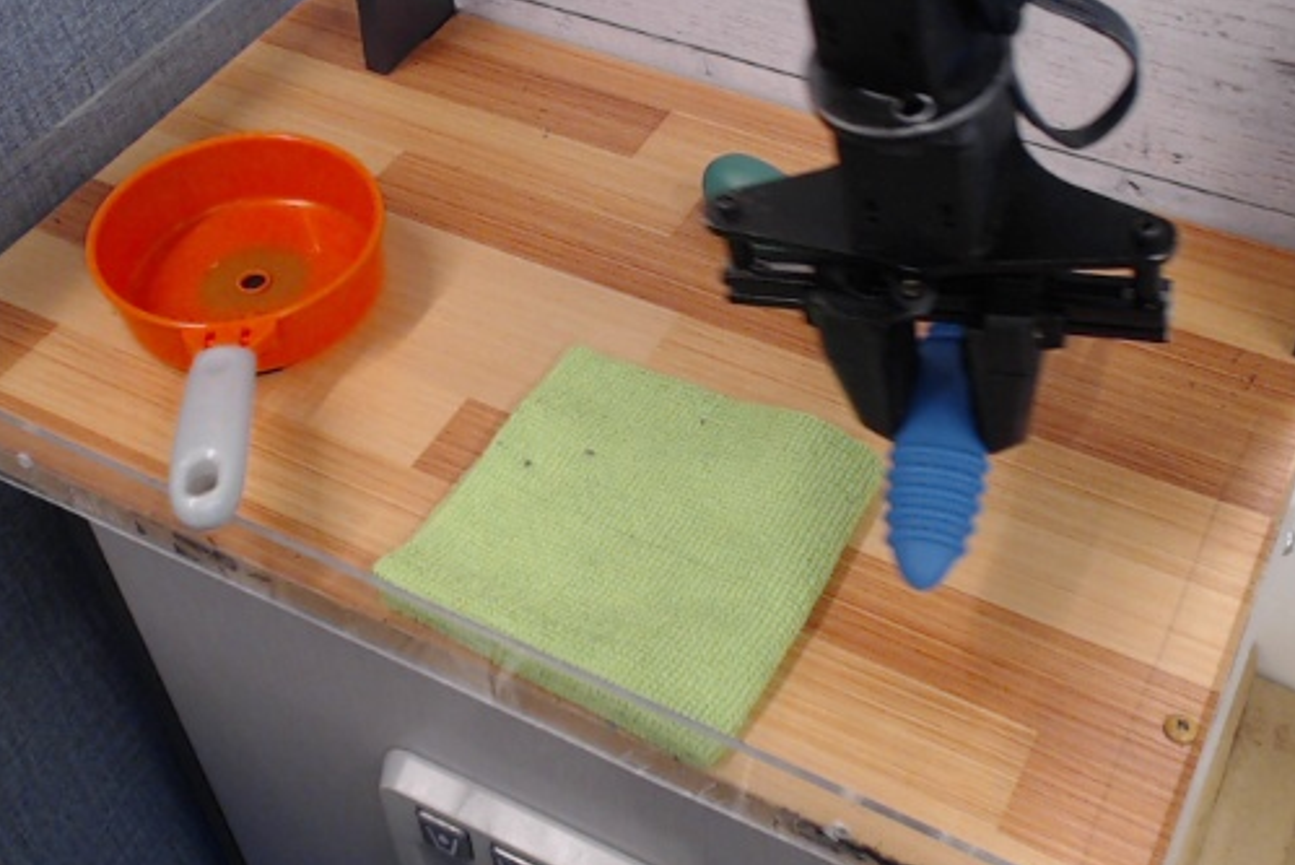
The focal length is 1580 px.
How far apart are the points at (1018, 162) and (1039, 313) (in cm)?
3.5
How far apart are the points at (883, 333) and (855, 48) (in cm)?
8.7
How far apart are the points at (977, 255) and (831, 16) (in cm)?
6.5
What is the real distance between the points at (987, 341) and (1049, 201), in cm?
3.3
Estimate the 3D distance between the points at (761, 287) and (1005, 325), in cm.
6.0
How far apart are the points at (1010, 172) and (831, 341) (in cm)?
5.6
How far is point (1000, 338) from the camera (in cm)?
34.6
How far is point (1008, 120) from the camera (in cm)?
34.6
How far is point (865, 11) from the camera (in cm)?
29.3
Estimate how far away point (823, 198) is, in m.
0.357
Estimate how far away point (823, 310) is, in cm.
35.7
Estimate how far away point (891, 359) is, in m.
0.378
